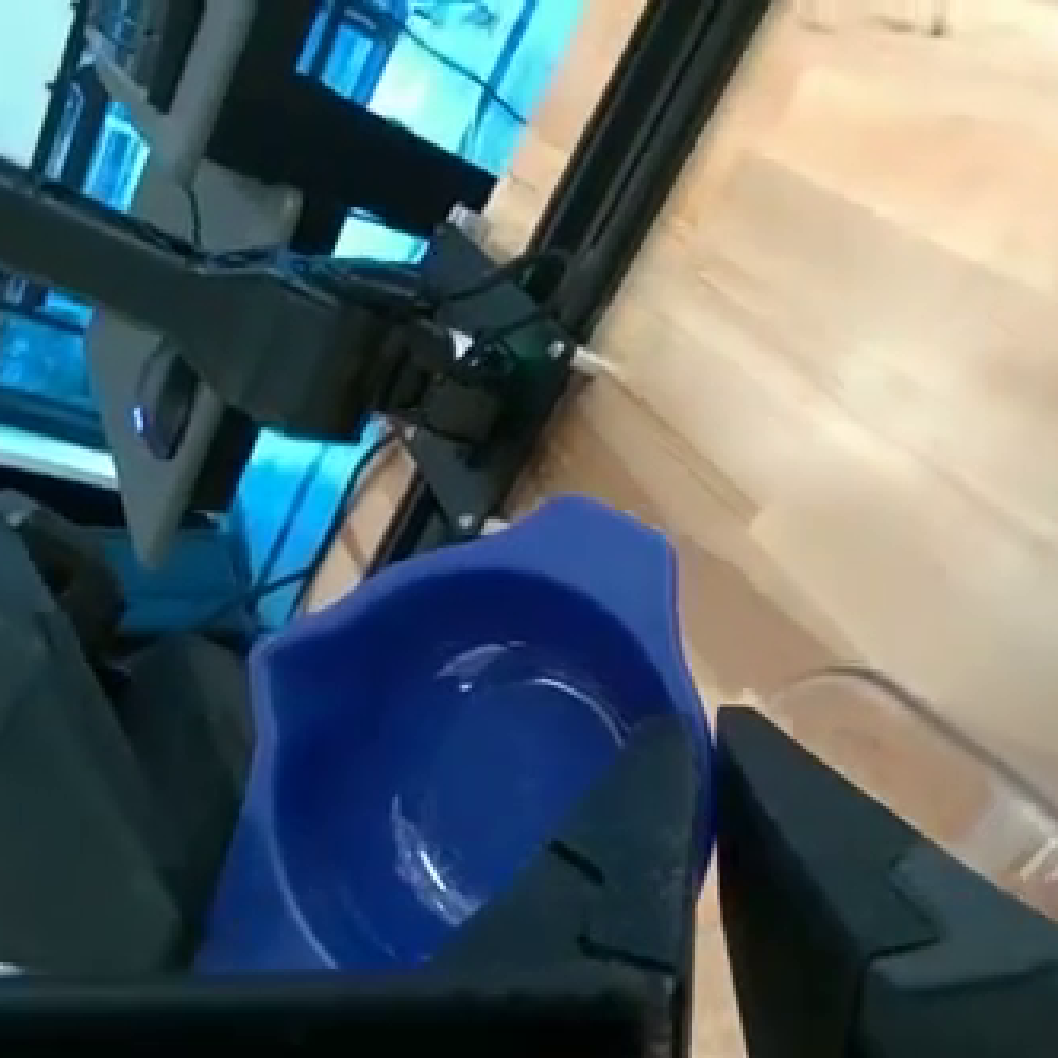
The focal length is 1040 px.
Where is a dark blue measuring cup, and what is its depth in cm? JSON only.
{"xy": [450, 699], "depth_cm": 12.6}
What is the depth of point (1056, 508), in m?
0.328
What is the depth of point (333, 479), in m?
0.760
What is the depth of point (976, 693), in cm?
33.6
